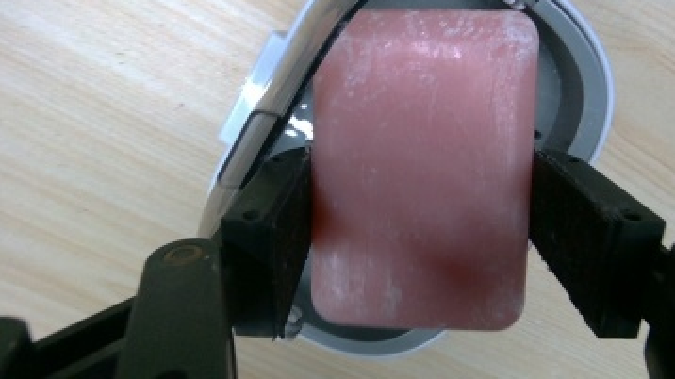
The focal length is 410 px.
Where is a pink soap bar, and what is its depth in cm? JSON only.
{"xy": [379, 263], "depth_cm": 9.4}
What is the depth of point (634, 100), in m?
0.155
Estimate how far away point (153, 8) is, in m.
0.147
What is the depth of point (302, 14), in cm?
14.2
